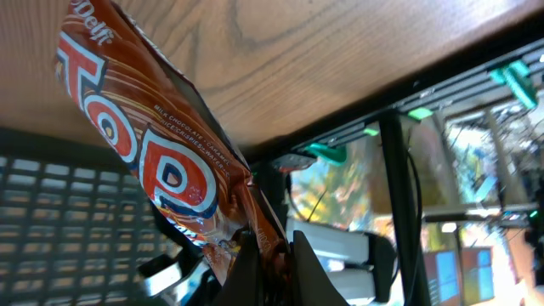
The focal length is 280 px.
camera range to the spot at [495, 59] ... 22 cm.
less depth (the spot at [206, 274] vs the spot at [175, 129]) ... The spot at [175, 129].
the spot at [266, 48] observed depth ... 24 cm.
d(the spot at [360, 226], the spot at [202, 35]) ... 145 cm.
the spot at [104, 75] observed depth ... 9 cm.
